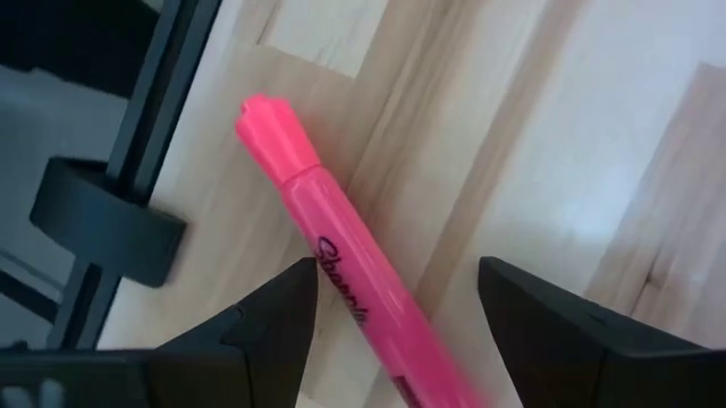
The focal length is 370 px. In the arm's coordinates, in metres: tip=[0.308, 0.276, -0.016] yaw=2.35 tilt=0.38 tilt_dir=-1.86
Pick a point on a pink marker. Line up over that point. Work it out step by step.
Pink marker: pixel (432, 384)
Spot straight below the gripper: (400, 267)
Offset right in the image ≈ 0.011 m
Offset up in the image ≈ -0.023 m
Image right, in the arm's axes = (cos(yaw), sin(yaw)) = (cos(2.35), sin(2.35)) = (-0.703, 0.711)
Image up, in the arm's axes = (-sin(yaw), cos(yaw)) = (-0.711, -0.703)
Move = offset right × image right + offset up × image up = 0.011 × (-0.703, 0.711) + (-0.023) × (-0.711, -0.703) = (0.009, 0.024) m
Goal = tip + move = (0.308, 0.276) + (0.009, 0.024) = (0.317, 0.300) m
Length of the move = √(0.009² + 0.024²) = 0.026 m
Lined up to begin with (within 0.02 m)? 0.026 ≥ 0.02, so no
